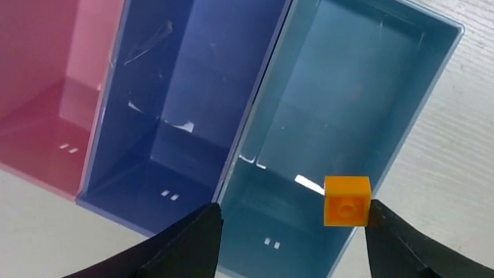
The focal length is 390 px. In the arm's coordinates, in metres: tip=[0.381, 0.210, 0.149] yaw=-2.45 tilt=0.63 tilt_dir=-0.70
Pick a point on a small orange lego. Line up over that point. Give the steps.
Small orange lego: at (346, 193)
Going straight down, the gripper lands at: (321, 145)
Offset right in the image ≈ 0.021 m
Offset up in the image ≈ 0.008 m (as if seen from straight overhead; perspective puts the point's pixel below the landing spot)
Image right, in the arm's axes = (cos(yaw), sin(yaw)) = (cos(-2.45), sin(-2.45)) = (-0.770, -0.638)
Image up, in the arm's axes = (-sin(yaw), cos(yaw)) = (0.638, -0.770)
Move = offset right · image right + offset up · image up = 0.021 · (-0.770, -0.638) + 0.008 · (0.638, -0.770) = (-0.011, -0.020) m
Goal = tip + move = (0.381, 0.210) + (-0.011, -0.020) = (0.370, 0.190) m
Distance to move = √((-0.011)² + (-0.020)²) = 0.023 m
Already lined up (within 0.02 m)? 0.023 ≥ 0.02, so no
